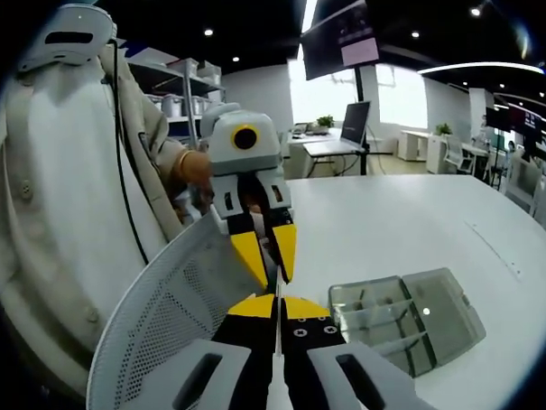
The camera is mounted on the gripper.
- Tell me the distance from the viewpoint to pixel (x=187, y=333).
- around 0.177 m
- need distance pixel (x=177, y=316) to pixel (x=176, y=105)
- around 2.120 m
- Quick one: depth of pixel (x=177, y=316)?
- around 0.176 m
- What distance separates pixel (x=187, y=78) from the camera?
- around 1.679 m
